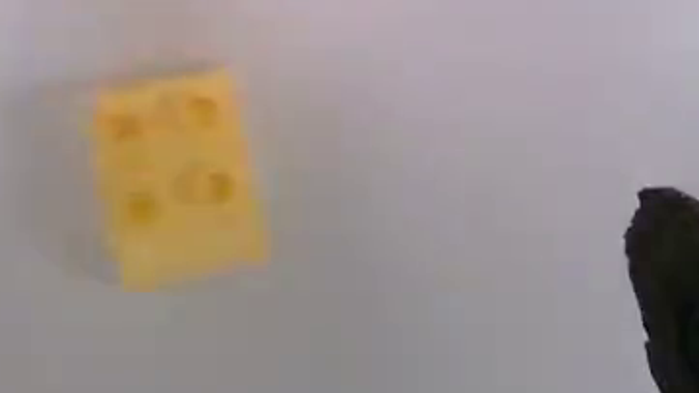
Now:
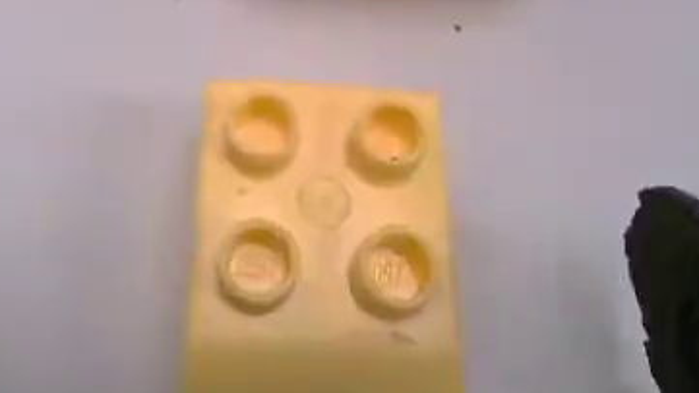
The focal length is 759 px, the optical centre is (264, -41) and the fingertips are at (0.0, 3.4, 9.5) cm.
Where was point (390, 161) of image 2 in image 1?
[204, 128]
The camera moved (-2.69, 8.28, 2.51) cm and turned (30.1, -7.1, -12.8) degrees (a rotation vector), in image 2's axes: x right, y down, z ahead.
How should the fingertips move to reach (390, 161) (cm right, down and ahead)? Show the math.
In image 1: (204, 128)
Lens distortion: small
Without the rotation = (204, 128) rotated by (-30.1, 7.1, 12.8) degrees = (194, 637)
Shift in y = 637 - 161 = 476 px
Pixels from centre = 637 - (-41) = 678 px
Depth = (focal length * move down - pixels from centre * move ahead) / shift = (759 * 8.28 - 678 * 2.51) / 476 = (6284.52 - 1701.78) / 476 = 4582.74 / 476 = 9.6 cm
Right of the camera = (x - centre x) * depth / focal length = (390 - 264) * 9.6 / 759 = 1.6 cm
Down from the camera = (y - centre y) * depth / focal length = (161 - (-41)) * 9.6 / 759 = 2.6 cm
From the fingertips = (right, down, depth) - fingertips = (1.6, 2.6, 9.6) - (0.0, 3.4, 9.5) = (1.6, -0.8, 0.1) cm
Between the fingers? maybe
